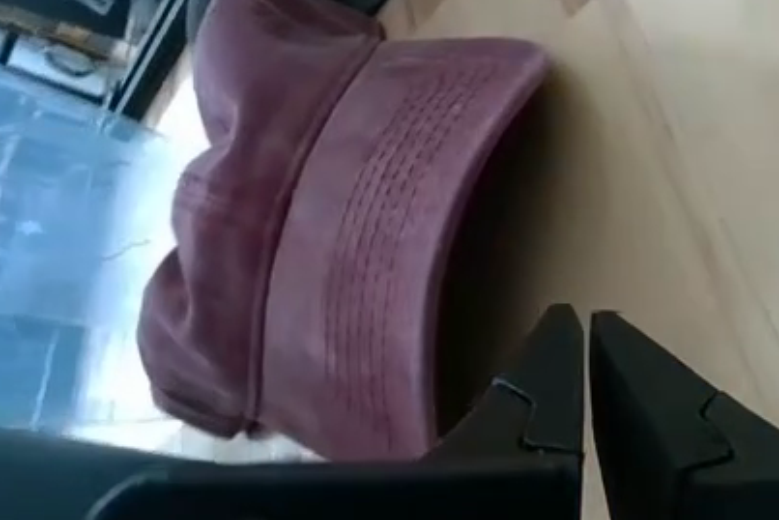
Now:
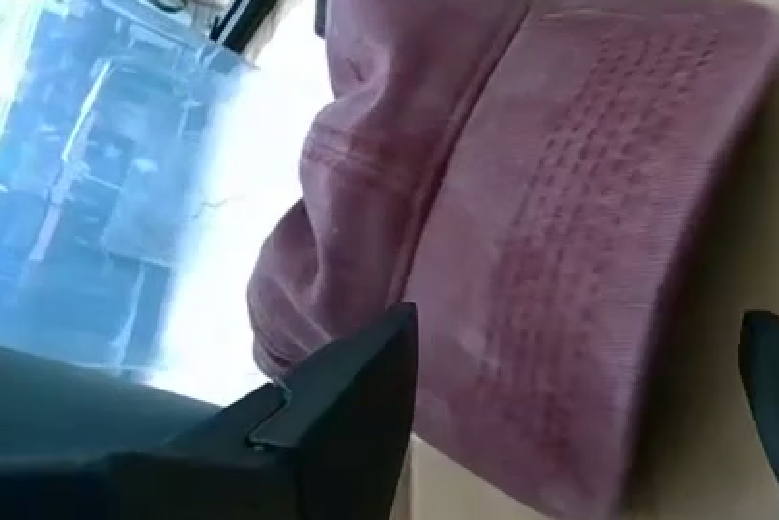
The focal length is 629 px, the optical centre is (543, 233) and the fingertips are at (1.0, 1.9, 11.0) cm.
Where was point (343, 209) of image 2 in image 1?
[205, 247]
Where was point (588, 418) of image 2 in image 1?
[397, 390]
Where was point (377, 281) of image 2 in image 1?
[241, 304]
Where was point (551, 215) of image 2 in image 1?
[361, 229]
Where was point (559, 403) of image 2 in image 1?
[377, 382]
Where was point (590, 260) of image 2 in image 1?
[385, 261]
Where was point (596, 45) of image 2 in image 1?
[405, 88]
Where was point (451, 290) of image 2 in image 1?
[297, 304]
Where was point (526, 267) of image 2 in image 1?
[346, 275]
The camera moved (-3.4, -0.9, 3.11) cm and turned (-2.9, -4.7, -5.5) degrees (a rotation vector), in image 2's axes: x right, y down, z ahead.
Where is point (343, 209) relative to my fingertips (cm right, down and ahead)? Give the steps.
Match in image 1: (205, 247)
Lens distortion: small
With the camera's turn undone = (205, 247) rotated by (2.9, 4.7, 5.5) degrees = (270, 186)
Disparity in x = 270 - 343 = -73 px
Pixels from centre = 270 - 543 = -273 px
Depth = (focal length * move right - pixels from centre * move ahead) / disparity = (629 * (-3.4) - (-273) * 3.11) / (-73) = (-2138.6 - (-849.03)) / (-73) = -1289.57 / (-73) = 17.7 cm
Right of the camera = (x - centre x) * depth / focal length = (343 - 543) * 17.7 / 629 = -5.6 cm
Down from the camera = (y - centre y) * depth / focal length = (209 - 233) * 17.7 / 629 = -0.7 cm
From the fingertips = (right, down, depth) - fingertips = (-5.6, -0.7, 17.7) - (1.0, 1.9, 11.0) = (-6.6, -2.6, 6.7) cm
If I closed now, would that point be between the fingertips? no
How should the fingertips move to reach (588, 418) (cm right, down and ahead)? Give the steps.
Match in image 1: (397, 390)
Lens distortion: small
With the camera's turn undone = (397, 390) rotated by (2.9, 4.7, 5.5) degrees = (439, 343)
Disparity in x = 439 - 588 = -149 px
Pixels from centre = 439 - 543 = -104 px
Depth = (focal length * move right - pixels from centre * move ahead) / disparity = (629 * (-3.4) - (-104) * 3.11) / (-149) = (-2138.6 - (-323.44)) / (-149) = -1815.16 / (-149) = 12.2 cm
Right of the camera = (x - centre x) * depth / focal length = (588 - 543) * 12.2 / 629 = 0.9 cm
Down from the camera = (y - centre y) * depth / focal length = (418 - 233) * 12.2 / 629 = 3.6 cm
From the fingertips = (right, down, depth) - fingertips = (0.9, 3.6, 12.2) - (1.0, 1.9, 11.0) = (-0.1, 1.7, 1.2) cm
If I closed now, would that point be between the fingertips? no
